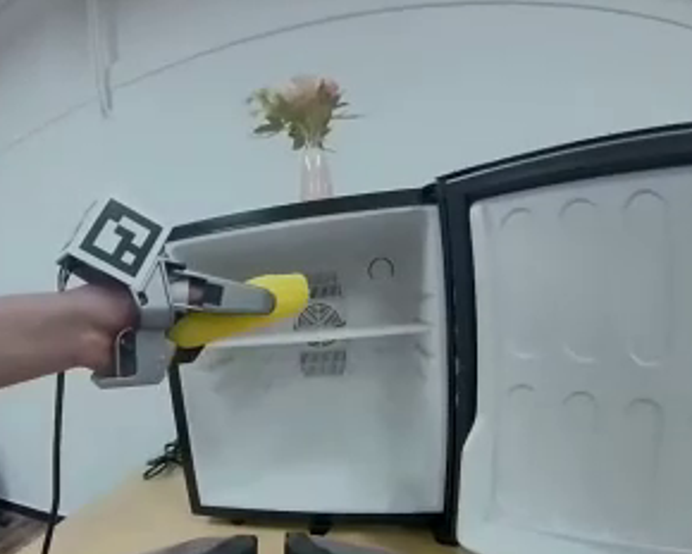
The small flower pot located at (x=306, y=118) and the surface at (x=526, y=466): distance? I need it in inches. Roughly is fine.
Looks like 24 inches.

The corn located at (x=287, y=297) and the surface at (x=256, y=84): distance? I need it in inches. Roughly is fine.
Looks like 46 inches.

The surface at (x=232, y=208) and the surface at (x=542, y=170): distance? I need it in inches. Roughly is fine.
Looks like 42 inches.

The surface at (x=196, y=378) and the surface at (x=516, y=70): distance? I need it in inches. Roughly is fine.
Looks like 54 inches.

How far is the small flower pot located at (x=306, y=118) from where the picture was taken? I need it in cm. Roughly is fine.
About 63 centimetres from the camera.

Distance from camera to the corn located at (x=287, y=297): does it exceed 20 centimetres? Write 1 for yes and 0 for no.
1

